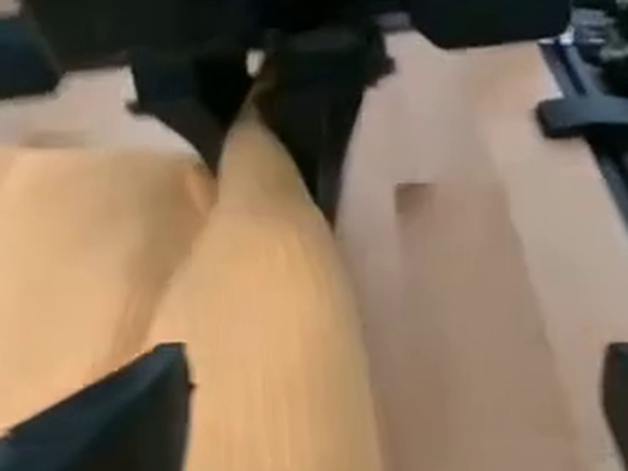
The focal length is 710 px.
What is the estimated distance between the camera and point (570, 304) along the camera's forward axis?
0.250 m

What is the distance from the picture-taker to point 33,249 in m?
0.275

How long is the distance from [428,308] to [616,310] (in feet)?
0.221

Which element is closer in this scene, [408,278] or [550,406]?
[550,406]

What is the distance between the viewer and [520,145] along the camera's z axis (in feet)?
1.095

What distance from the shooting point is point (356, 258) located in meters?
0.271

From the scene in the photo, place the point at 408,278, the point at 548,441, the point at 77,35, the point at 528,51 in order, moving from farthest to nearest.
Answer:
1. the point at 528,51
2. the point at 408,278
3. the point at 548,441
4. the point at 77,35

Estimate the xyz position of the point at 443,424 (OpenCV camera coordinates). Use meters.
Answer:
(0.039, 0.057, 0.210)

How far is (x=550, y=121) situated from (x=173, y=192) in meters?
0.181

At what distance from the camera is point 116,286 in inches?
10.09

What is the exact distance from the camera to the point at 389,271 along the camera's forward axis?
0.265 metres

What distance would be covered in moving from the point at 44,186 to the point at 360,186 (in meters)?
0.135

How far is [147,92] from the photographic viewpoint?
219mm

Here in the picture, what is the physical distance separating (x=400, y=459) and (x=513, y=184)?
5.97 inches

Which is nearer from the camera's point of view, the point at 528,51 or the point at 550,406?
the point at 550,406

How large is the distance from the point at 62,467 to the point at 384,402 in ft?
0.525

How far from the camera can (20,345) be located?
23.6 cm

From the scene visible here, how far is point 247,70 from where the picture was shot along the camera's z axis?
0.763 ft

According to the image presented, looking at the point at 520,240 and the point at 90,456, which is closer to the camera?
the point at 90,456

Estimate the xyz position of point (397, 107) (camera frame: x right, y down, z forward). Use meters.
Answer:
(0.043, -0.064, 0.359)

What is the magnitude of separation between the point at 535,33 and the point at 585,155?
0.165 metres

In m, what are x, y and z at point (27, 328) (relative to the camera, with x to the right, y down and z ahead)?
(-0.098, 0.032, 0.243)

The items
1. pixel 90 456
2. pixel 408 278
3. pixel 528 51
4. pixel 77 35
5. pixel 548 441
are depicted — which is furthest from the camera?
pixel 528 51
